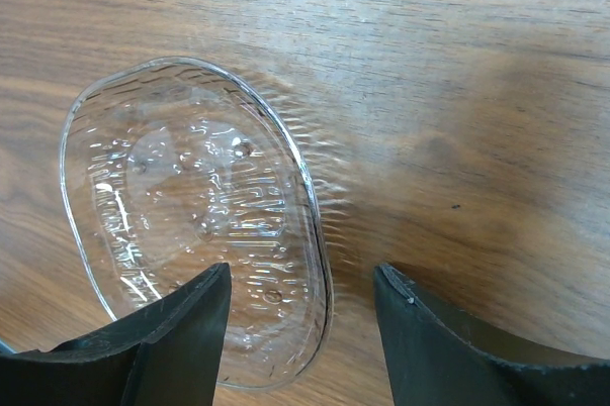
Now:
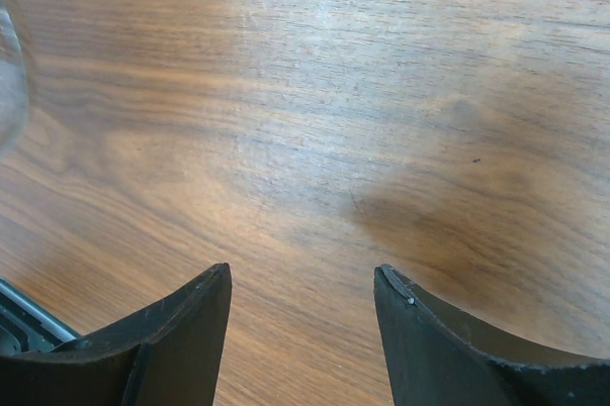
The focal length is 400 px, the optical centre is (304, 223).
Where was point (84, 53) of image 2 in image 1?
[20, 71]
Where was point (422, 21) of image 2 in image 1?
[390, 46]
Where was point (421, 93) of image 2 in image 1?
[391, 128]
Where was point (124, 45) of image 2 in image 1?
[63, 65]
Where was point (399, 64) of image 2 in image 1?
[365, 94]
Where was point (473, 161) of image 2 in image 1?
[453, 207]
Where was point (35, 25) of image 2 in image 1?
out of view
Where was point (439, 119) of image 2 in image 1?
[412, 159]
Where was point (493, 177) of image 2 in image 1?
[475, 226]
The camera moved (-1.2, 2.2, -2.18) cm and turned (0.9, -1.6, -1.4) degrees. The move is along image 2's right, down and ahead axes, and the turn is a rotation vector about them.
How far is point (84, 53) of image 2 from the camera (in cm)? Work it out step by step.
Match in image 1: (20, 71)
Lens distortion: small
Corrected for the turn = (20, 71) rotated by (-0.9, 1.6, 1.4) degrees = (42, 74)
Parallax in x = 42 − 84 = -42 px
Pixels from centre = 42 − 304 = -262 px
Depth = (focal length × move right − pixels from centre × move ahead) ÷ parallax = (400 × (-1.2) − (-262) × (-2.18)) ÷ (-42) = (-480 − 571.16) ÷ (-42) = -1051.16 ÷ (-42) = 25.0 cm
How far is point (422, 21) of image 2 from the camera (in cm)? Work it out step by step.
Match in image 1: (390, 46)
Lens distortion: small
Corrected for the turn = (390, 46) rotated by (-0.9, 1.6, 1.4) degrees = (405, 55)
Parallax in y = 55 − 21 = 34 px
Pixels from centre = 55 − 223 = -168 px
Depth = (focal length × move down − pixels from centre × move ahead) ÷ parallax = (400 × 2.2 − (-168) × (-2.18)) ÷ 34 = (880 − 366.24) ÷ 34 = 513.76 ÷ 34 = 15.1 cm
